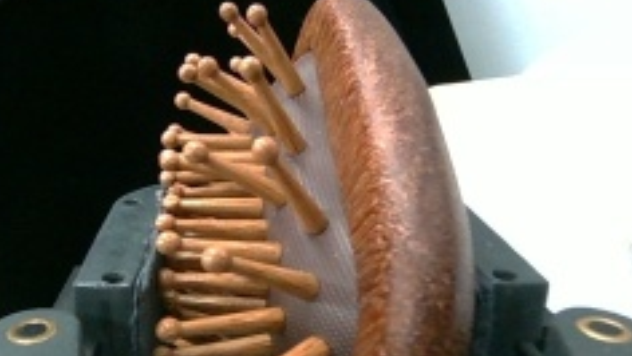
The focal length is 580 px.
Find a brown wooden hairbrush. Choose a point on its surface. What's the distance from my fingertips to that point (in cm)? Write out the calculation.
Where the fingertips would meet: pixel (279, 239), depth ≈ 11.2 cm
Brown wooden hairbrush: pixel (317, 330), depth ≈ 8.0 cm
Forward = object depth - fingertip depth = 8.0 - 11.2 = -3.2 cm
Right of the fingertips ≈ 0.3 cm
Down from the fingertips ≈ 1.0 cm
Total distance = sqrt(forward^2 + right^2 + down^2) = sqrt((-3.2)^2 + 0.3^2 + 1.0^2) = 3.4 cm
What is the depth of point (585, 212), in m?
0.218
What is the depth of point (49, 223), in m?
1.308
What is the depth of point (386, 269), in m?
0.066
